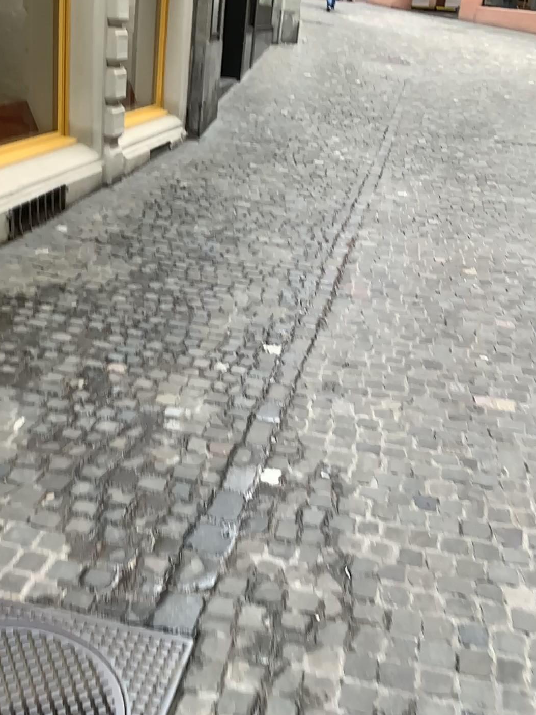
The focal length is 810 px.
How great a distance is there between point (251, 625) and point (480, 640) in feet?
2.10

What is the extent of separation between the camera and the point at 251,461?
3.06 m

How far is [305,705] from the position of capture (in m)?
2.01

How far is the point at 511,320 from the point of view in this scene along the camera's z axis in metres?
4.52

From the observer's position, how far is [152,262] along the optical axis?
15.9 feet

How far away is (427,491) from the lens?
2.94 meters

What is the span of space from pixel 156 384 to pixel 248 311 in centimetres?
98

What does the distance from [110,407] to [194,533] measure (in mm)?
896

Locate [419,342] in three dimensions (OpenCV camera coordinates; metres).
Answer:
(0.78, -0.08, 4.18)

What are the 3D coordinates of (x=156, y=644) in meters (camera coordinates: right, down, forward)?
(-0.29, 0.76, 2.16)

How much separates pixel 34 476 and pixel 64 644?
2.70ft

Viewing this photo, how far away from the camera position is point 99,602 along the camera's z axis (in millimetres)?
2297

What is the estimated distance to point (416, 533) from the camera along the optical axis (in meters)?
2.69

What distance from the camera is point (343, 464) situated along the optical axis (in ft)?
10.1

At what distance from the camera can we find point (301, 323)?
4.34 metres

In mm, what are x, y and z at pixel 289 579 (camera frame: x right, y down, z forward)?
(66, 664, 2442)
